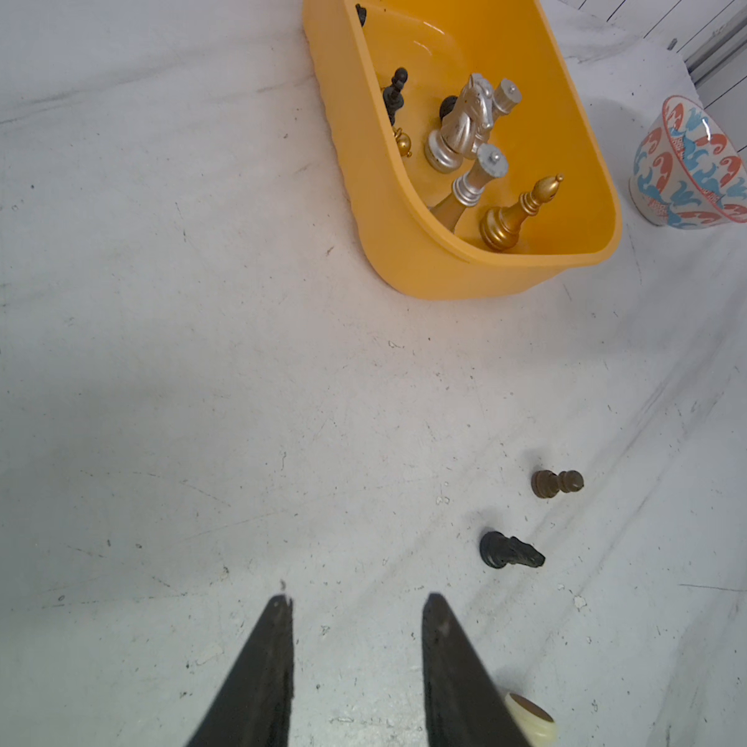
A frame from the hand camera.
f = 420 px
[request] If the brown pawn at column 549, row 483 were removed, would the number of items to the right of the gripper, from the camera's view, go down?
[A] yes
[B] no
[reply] [A] yes
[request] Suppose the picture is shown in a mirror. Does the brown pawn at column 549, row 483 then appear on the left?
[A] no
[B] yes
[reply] [B] yes
